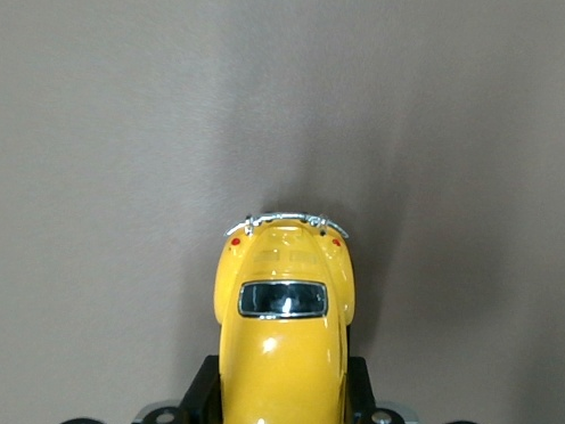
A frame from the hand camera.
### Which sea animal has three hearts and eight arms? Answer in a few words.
An octopus

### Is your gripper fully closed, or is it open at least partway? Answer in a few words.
Open at least partway

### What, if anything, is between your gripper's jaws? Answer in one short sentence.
A yellow toy car is between my gripper's jaws.

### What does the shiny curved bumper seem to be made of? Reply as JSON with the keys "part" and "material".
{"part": "bumper", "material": "chrome-coloured plastic or metal"}

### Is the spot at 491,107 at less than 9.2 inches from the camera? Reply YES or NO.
YES.

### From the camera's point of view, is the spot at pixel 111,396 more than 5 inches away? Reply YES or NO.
YES.

